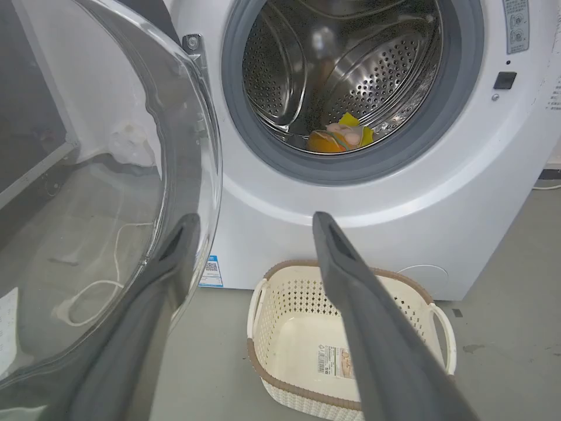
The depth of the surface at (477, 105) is 39.9 cm.
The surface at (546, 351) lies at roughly 57.9 cm from the camera.
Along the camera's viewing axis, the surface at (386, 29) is 65.5 cm out.
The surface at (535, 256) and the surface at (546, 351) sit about 28.6 cm from each other.
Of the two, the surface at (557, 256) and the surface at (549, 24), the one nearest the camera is the surface at (549, 24).
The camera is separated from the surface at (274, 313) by 60.2 cm.
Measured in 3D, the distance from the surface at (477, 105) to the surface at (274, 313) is 50.0 cm.
